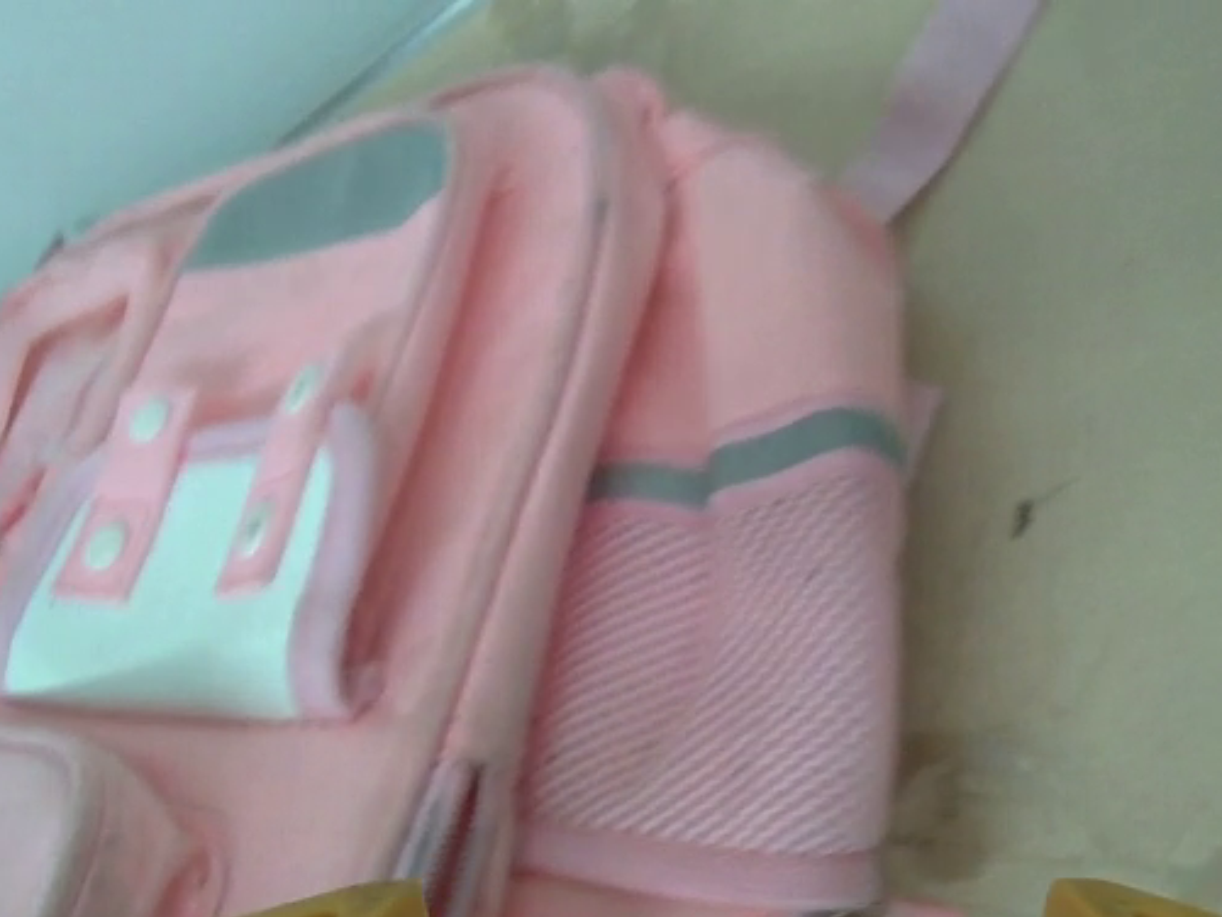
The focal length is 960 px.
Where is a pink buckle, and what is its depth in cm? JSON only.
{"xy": [145, 445], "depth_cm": 23.6}
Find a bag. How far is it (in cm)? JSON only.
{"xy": [291, 428], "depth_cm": 20.3}
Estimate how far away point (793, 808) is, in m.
0.163
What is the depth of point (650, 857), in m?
0.166
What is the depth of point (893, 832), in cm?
22.3
